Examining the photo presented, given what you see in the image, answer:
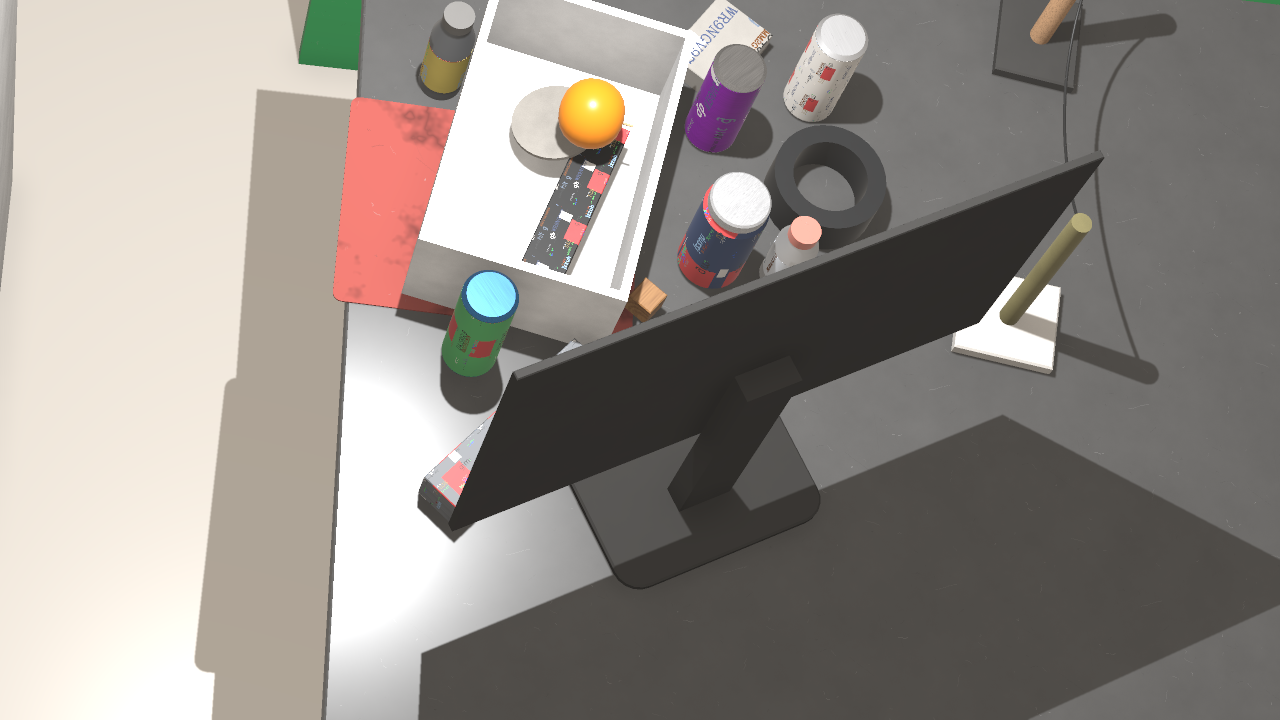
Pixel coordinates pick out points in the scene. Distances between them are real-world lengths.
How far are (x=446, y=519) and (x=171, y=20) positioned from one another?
4.007 feet

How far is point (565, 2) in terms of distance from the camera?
9.183 feet

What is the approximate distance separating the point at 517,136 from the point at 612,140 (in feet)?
0.324

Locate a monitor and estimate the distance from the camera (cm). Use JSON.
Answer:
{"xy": [743, 384], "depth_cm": 249.5}

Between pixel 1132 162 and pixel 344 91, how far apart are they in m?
1.129

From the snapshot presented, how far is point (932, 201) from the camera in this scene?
293.4 cm

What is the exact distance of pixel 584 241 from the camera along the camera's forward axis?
2.829 metres

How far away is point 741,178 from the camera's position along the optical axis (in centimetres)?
274.0

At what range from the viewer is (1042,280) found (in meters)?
2.784

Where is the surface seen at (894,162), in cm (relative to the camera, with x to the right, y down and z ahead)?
(25.7, -20.0, 294.3)

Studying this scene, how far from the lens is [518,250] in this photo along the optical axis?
2.811 meters

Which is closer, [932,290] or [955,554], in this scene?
[932,290]

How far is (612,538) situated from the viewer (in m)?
2.706

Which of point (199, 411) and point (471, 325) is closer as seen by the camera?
point (471, 325)

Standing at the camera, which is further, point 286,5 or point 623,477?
point 286,5

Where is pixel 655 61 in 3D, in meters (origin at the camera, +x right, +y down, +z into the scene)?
(0.015, -0.293, 2.857)

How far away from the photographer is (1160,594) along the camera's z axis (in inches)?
110.70

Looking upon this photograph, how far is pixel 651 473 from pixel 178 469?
0.900m
